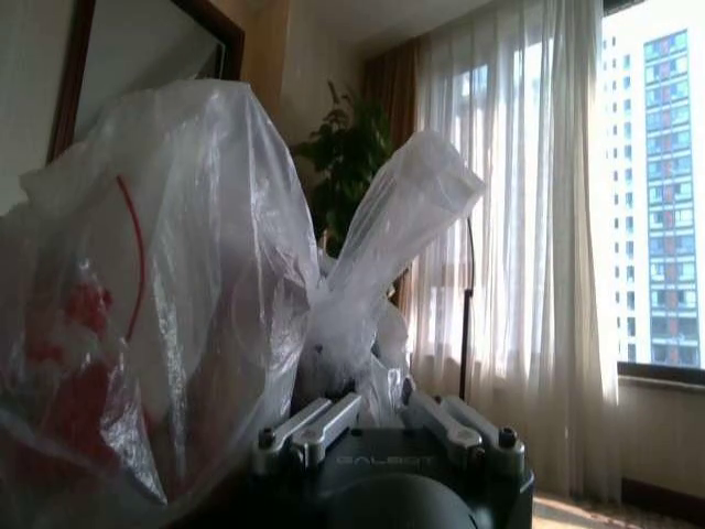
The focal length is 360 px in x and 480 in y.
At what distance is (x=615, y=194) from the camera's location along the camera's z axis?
2084 mm

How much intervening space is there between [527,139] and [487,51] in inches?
25.17

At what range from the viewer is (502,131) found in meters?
2.41

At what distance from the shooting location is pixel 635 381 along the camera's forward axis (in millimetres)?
1839

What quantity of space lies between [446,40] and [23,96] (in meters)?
2.59

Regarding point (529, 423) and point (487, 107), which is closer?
point (529, 423)

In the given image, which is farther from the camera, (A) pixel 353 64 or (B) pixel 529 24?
(A) pixel 353 64

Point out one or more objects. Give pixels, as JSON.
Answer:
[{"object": "bag liner", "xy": [208, 288]}]

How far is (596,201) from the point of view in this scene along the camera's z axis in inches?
78.37

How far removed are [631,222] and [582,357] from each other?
694 millimetres

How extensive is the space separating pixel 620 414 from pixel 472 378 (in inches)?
30.28

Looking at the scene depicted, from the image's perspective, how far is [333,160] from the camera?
2139 mm

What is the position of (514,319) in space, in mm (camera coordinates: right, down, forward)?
(972, 211, 2166)

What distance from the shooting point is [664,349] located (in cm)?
188.5

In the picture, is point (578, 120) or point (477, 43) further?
point (477, 43)

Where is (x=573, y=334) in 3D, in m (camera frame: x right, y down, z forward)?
(1.191, 0.252, 1.938)

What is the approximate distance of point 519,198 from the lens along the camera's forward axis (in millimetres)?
2266

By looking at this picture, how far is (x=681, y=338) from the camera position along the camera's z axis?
6.082ft
